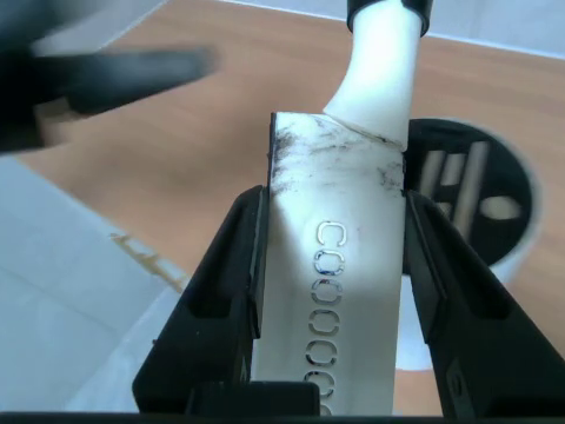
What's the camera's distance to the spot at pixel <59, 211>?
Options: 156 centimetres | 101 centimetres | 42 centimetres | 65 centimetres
101 centimetres

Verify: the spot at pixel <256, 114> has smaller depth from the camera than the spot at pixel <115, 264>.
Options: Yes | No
Yes

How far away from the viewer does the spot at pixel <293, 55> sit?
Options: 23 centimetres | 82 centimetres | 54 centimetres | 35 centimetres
82 centimetres

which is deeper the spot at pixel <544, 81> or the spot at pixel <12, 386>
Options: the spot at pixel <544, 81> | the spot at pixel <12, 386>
the spot at pixel <12, 386>

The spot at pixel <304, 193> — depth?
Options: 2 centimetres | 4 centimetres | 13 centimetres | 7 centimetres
13 centimetres

